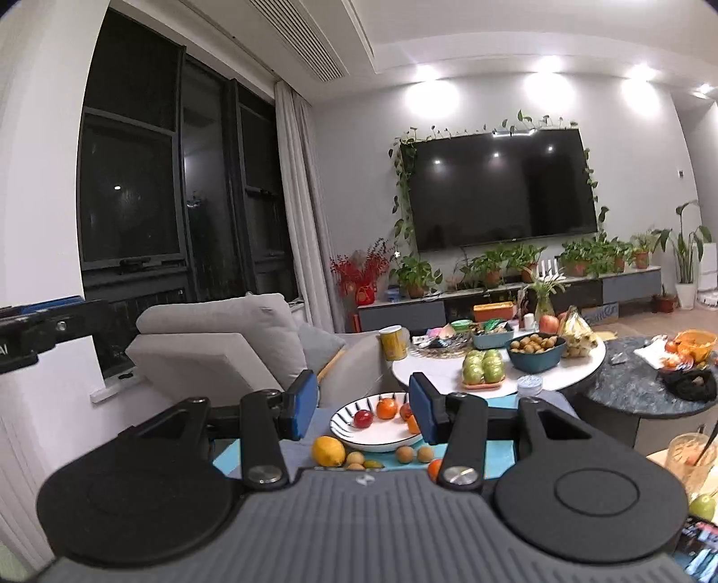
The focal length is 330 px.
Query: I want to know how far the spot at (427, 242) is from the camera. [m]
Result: 2.74 m.
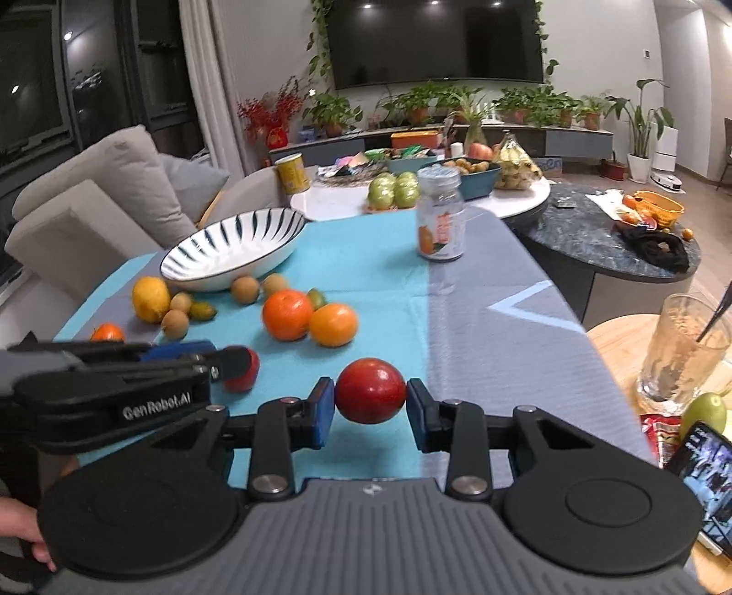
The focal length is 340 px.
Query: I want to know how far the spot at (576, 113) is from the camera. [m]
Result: 2.03 m.
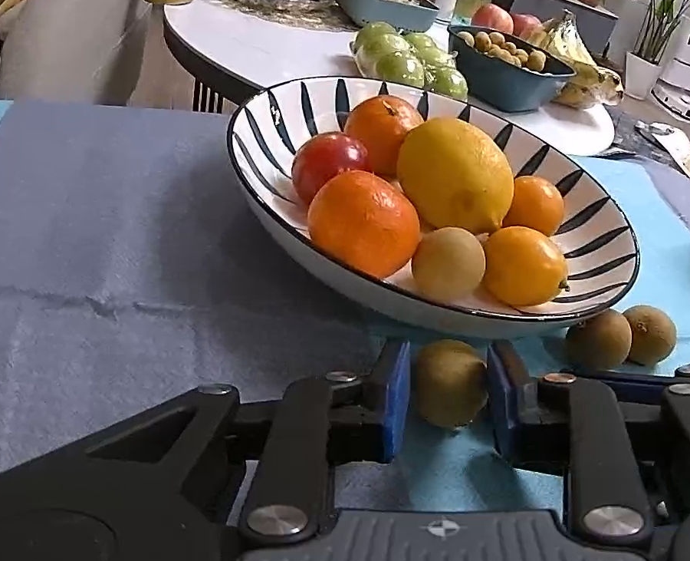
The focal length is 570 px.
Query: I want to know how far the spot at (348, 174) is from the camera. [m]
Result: 0.20 m.
